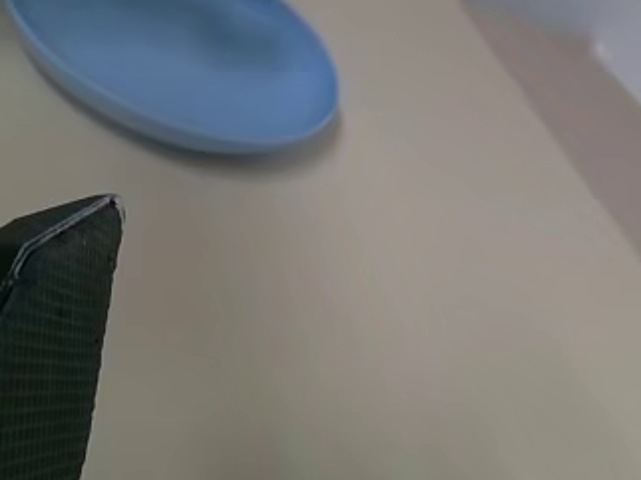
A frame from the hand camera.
Euclidean distance the surface at <293, 164> to the surface at <281, 128>: 2.0 cm
Euclidean distance the surface at <526, 144> to the surface at <56, 351>: 52.5 cm
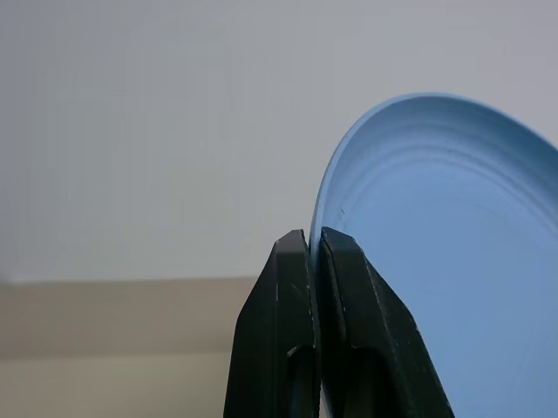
Euclidean distance the surface at <386, 178> to the surface at <391, 206>: 1.3 cm
Euclidean distance the surface at <378, 138> to the surface at <524, 269>: 10.0 cm
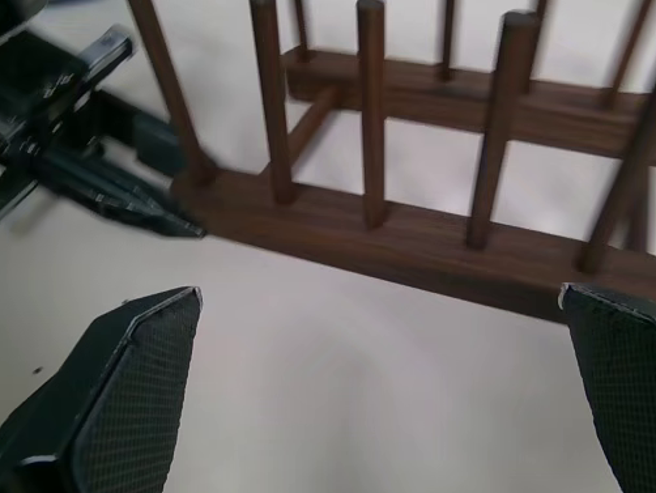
Euclidean distance the surface at <118, 319> to the surface at <293, 258>: 13.1 cm
Euclidean distance the surface at <591, 270> to the surface at <131, 443>: 15.0 cm
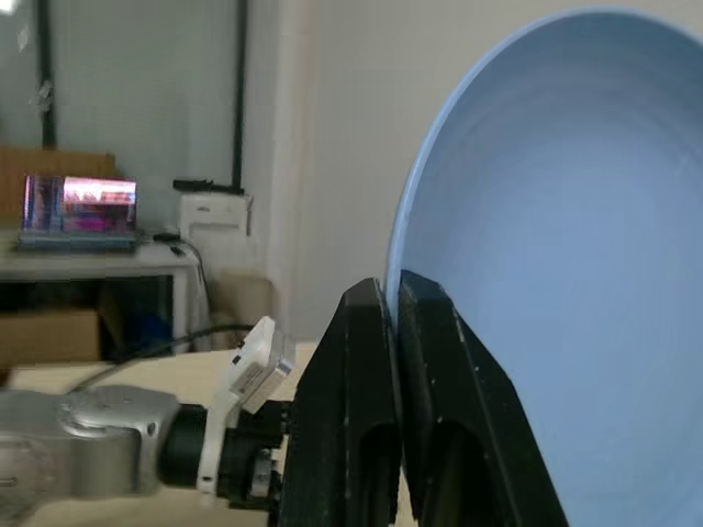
Euclidean distance the surface at <614, 342> to the surface at <33, 481>: 29.3 cm
Euclidean distance the surface at <557, 233> to the surface at <682, 451>: 8.4 cm
